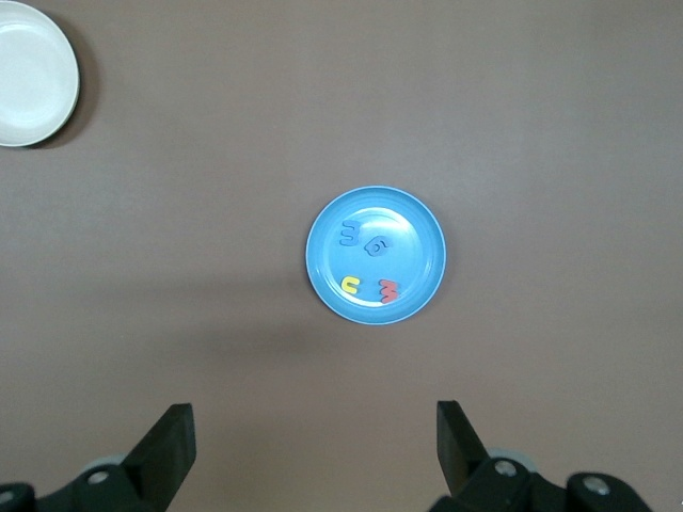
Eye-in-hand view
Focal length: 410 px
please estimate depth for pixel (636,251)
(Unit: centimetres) 59.0 cm
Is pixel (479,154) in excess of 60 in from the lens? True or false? False
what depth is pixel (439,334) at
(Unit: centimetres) 61.3 cm
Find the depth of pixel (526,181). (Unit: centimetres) 58.8 cm
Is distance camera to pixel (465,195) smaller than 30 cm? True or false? False
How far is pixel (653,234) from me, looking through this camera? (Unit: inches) 23.1 in
